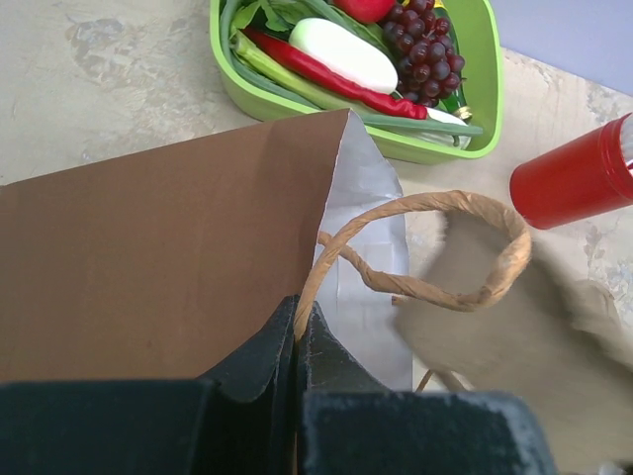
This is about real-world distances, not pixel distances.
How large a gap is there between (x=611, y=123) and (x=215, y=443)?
1.855ft

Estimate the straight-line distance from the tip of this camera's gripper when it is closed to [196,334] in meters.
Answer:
0.059

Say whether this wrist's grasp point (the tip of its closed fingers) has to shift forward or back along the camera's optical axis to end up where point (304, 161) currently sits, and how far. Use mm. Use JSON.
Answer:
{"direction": "forward", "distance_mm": 25}

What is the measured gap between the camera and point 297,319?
4.55 inches

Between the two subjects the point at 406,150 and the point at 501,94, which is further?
the point at 501,94

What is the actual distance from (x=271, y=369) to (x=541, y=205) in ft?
1.805

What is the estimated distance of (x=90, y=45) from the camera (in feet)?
1.304

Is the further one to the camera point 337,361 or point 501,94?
point 501,94

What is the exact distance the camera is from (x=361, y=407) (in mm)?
32

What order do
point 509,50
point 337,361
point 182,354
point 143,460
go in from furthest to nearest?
1. point 509,50
2. point 182,354
3. point 337,361
4. point 143,460

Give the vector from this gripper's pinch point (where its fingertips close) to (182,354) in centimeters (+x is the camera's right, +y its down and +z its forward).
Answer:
(-5.6, 2.8, 2.8)

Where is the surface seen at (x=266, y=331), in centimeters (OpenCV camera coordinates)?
(-1.5, 2.5, 10.5)

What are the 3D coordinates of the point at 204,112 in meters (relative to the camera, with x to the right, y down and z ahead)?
(-0.131, -0.142, 0.425)

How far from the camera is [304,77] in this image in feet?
1.361

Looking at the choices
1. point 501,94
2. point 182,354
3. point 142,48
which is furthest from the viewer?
point 501,94

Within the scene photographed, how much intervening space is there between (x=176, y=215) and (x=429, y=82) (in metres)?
0.358

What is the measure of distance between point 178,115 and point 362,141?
0.305m

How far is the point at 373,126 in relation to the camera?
0.403 meters

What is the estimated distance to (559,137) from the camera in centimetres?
63.4

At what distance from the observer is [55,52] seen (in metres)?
0.384

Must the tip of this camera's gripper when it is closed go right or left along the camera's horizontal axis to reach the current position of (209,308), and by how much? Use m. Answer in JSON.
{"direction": "left", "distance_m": 0.044}

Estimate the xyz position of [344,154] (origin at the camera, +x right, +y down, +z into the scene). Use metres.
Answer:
(0.010, -0.039, 0.178)

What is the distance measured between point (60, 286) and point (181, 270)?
90 millimetres

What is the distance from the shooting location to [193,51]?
0.436m

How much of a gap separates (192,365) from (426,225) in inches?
15.23

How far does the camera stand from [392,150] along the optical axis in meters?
0.462

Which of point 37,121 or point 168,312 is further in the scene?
point 37,121
